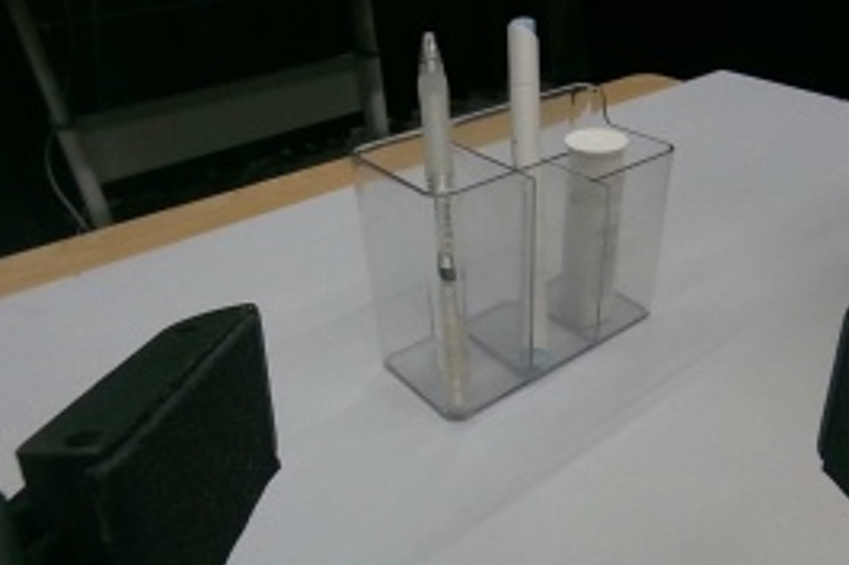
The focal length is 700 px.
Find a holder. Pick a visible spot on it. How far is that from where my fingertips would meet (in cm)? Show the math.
Where the fingertips would meet: at (559, 386), depth ~ 11.2 cm
Holder: at (499, 301), depth ~ 27.2 cm
Ahead = object depth - fingertip depth = 27.2 - 11.2 = 16.0 cm
Right of the fingertips ~ -0.9 cm
Down from the fingertips ~ -3.0 cm
Distance = sqrt(ahead**2 + right**2 + down**2) = sqrt(16.0**2 + (-0.9)**2 + (-3.0)**2) = 16.3 cm
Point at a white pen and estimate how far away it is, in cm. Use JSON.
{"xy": [435, 94], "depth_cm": 26.8}
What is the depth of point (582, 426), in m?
0.29
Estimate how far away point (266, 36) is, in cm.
203.3
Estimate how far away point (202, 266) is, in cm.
41.0
